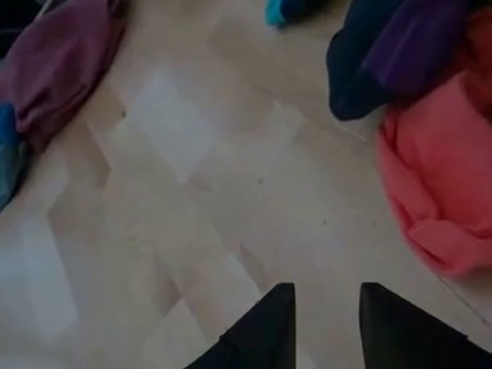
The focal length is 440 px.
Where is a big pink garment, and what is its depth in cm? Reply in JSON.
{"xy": [65, 46], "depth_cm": 43.3}
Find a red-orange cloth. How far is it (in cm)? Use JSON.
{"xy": [447, 167], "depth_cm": 16.9}
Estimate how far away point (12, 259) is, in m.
0.42
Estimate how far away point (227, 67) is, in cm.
31.9
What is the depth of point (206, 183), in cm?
28.9
